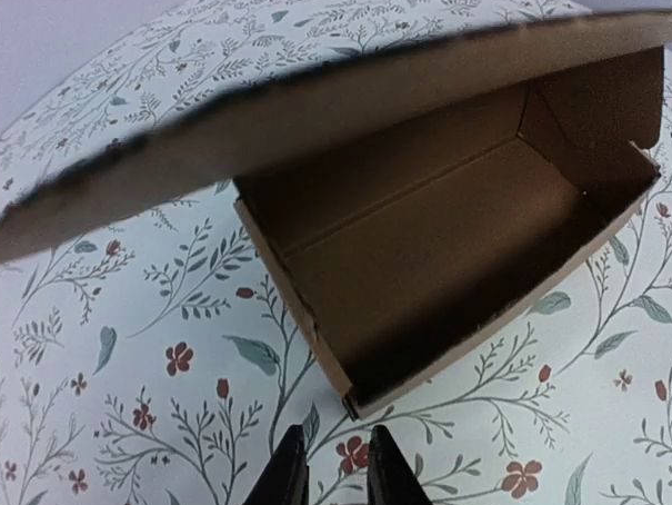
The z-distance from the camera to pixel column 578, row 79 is 14.4 cm.
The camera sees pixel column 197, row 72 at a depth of 30.4 cm.
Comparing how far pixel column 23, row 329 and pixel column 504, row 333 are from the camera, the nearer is pixel column 504, row 333.
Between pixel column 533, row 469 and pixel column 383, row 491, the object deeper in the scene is pixel column 533, row 469.
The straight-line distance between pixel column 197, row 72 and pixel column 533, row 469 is 37.6 cm.
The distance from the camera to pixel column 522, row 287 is 16.8 cm.
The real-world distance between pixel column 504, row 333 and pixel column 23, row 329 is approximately 29.0 cm.
